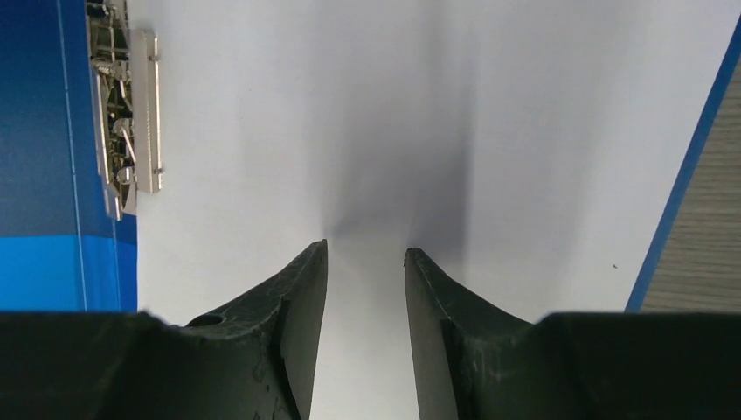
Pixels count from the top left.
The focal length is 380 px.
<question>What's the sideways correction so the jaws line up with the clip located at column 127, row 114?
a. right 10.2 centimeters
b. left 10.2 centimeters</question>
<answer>b.</answer>
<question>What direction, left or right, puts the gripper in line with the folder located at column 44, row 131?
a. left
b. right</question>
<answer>a.</answer>
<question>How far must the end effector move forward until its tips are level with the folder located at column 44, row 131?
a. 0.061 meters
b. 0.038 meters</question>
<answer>b.</answer>
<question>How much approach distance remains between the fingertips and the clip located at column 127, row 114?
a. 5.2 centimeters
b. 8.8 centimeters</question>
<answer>a.</answer>
